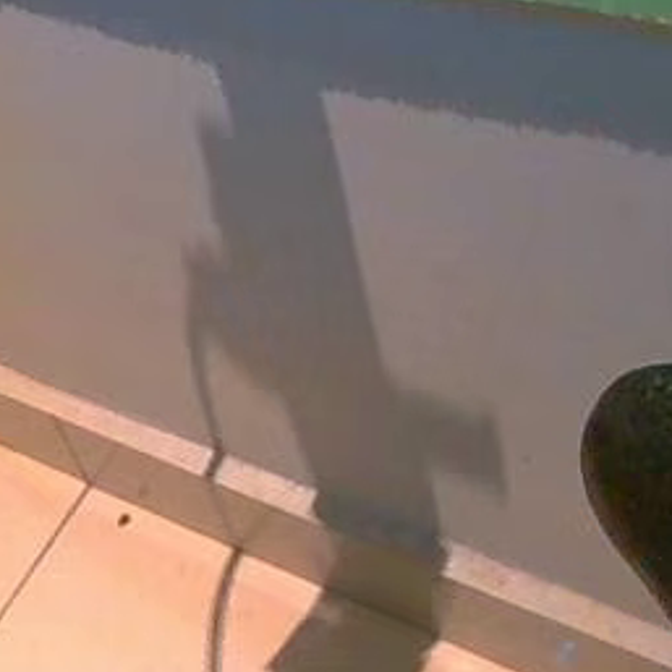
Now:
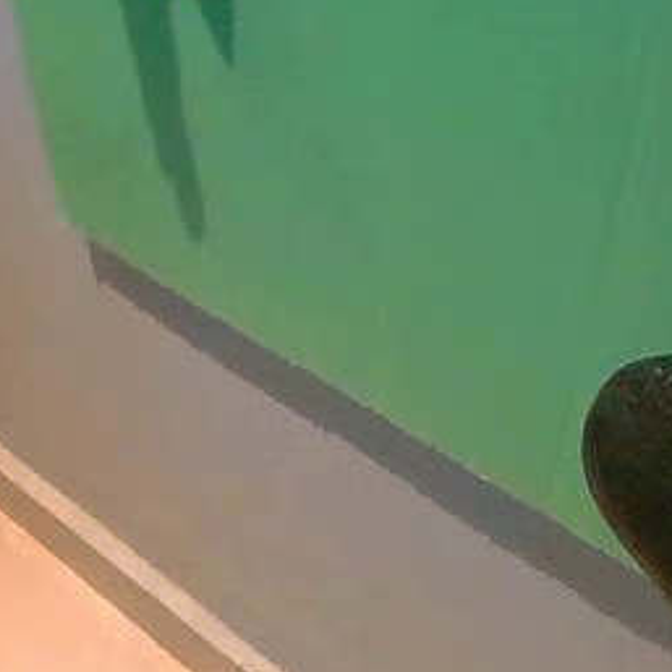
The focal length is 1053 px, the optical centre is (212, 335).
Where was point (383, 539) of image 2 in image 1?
[100, 134]
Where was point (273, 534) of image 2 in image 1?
[16, 213]
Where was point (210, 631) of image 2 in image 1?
[17, 392]
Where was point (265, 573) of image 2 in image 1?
[35, 282]
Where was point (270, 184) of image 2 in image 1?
out of view
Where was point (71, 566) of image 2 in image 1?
out of view
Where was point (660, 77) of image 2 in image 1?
out of view
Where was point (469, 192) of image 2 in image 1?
out of view
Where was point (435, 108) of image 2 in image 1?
out of view
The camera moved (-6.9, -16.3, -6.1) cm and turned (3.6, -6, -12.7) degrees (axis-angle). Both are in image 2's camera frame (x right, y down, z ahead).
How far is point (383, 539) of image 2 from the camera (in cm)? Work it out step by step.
Match in image 1: (100, 134)
Lens distortion: small
With the camera's turn undone = (100, 134) rotated by (-3.6, 6, 12.7) degrees = (249, 195)
Shift in y = 195 - 539 = -344 px
Pixels from centre = 195 - 335 = -140 px
Depth = (focal length * move down - pixels from centre * move ahead) / shift = (1053 * (-16.3) - (-140) * (-6.1)) / (-344) = (-17163.9 - 854) / (-344) = -18017.9 / (-344) = 52.4 cm
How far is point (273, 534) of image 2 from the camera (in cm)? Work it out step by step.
Match in image 1: (16, 213)
Lens distortion: small
With the camera's turn undone = (16, 213) rotated by (-3.6, 6, 12.7) degrees = (152, 253)
Shift in y = 253 - 534 = -281 px
Pixels from centre = 253 - 335 = -82 px
Depth = (focal length * move down - pixels from centre * move ahead) / shift = (1053 * (-16.3) - (-82) * (-6.1)) / (-281) = (-17163.9 - 500.2) / (-281) = -17664.1 / (-281) = 62.9 cm
